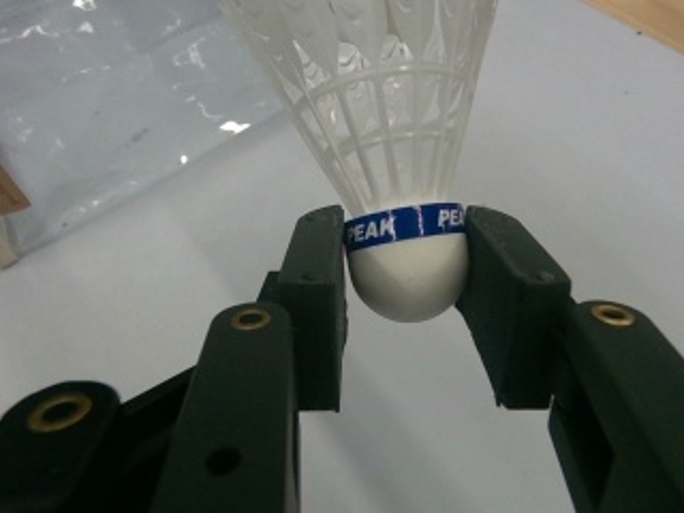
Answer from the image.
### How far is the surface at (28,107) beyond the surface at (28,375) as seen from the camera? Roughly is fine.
8 centimetres

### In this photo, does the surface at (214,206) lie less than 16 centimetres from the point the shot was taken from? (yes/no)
no

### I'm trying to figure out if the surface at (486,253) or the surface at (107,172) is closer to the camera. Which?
the surface at (486,253)

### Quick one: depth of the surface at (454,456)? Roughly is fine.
17 centimetres

